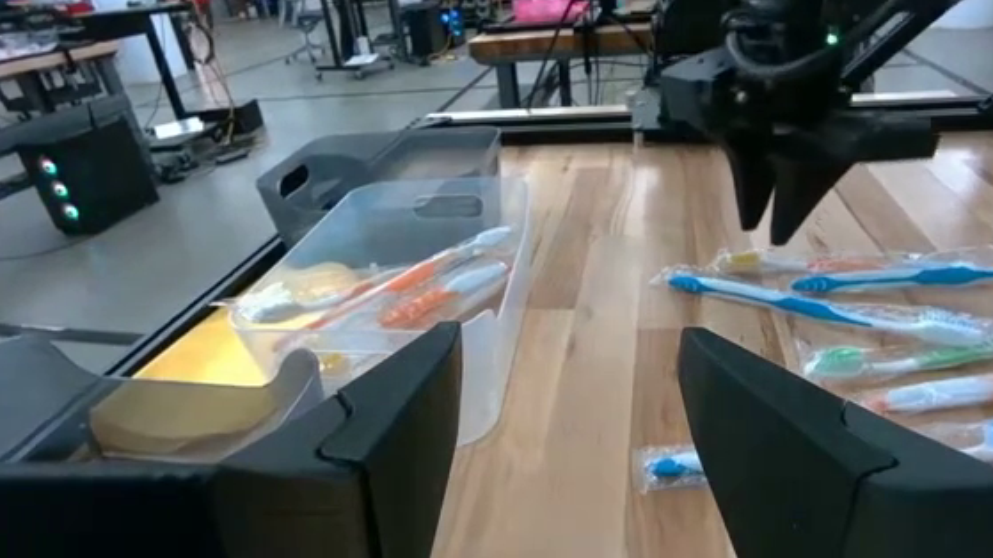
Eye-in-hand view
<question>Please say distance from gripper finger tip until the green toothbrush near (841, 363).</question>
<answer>roughly 271 millimetres</answer>
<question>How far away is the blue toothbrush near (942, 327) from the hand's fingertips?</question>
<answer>It's 318 millimetres.</answer>
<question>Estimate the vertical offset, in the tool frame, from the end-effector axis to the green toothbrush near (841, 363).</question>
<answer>Shift 107 millimetres down.</answer>
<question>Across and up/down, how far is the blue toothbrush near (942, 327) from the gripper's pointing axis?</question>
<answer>Shift 230 millimetres right and 92 millimetres down.</answer>
